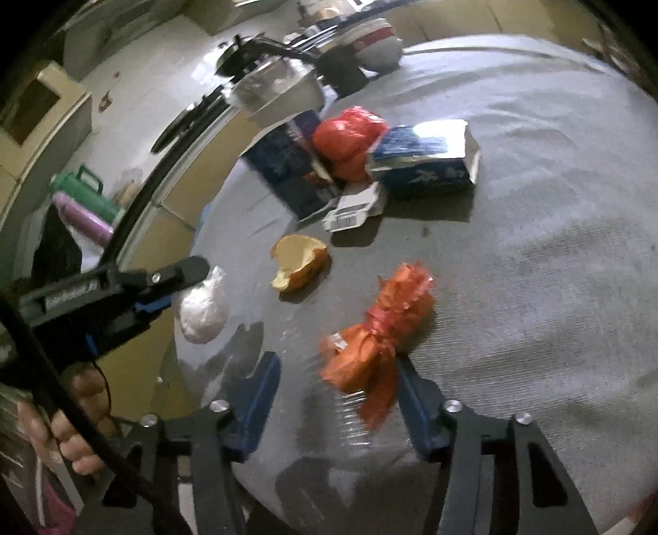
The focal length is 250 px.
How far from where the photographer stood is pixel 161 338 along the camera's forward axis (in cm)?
51.6

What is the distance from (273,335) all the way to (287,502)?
0.412 feet

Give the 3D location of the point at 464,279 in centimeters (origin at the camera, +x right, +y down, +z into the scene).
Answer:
(7.2, -0.5, 12.5)

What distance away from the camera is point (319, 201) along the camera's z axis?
8.68 inches

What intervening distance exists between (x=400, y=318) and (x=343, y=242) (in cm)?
9.5

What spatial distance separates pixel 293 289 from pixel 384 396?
113 millimetres

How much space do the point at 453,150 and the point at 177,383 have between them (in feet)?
2.378

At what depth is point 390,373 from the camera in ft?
0.394

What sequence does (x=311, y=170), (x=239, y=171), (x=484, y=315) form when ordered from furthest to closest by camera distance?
(x=239, y=171) → (x=311, y=170) → (x=484, y=315)

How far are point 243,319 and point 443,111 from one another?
0.295 metres

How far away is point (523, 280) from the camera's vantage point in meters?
0.104

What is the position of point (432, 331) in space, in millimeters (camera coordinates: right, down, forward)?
(52, 22, 124)

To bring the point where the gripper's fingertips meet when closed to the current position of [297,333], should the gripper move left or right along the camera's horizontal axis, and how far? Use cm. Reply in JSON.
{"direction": "left", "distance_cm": 2.6}

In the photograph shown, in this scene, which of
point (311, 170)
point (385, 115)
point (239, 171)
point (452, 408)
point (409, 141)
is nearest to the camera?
point (452, 408)

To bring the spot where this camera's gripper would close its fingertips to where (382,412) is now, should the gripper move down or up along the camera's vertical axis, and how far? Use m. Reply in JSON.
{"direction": "down", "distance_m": 0.027}

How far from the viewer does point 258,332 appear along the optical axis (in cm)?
20.3

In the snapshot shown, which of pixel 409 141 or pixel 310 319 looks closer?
pixel 409 141

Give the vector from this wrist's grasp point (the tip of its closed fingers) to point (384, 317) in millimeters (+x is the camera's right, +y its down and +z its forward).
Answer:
(23, -23, -13)

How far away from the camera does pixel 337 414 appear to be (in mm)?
133

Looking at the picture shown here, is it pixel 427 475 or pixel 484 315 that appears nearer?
pixel 427 475

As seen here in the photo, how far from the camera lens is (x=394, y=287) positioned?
0.117 m

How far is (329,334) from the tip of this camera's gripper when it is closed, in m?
0.033

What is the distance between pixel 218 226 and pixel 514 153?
0.417m

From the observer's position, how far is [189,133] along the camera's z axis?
0.493 m

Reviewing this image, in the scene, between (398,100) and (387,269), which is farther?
(398,100)

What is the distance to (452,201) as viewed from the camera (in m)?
0.151

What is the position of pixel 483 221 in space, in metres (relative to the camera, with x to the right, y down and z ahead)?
(0.092, -0.042, 0.131)
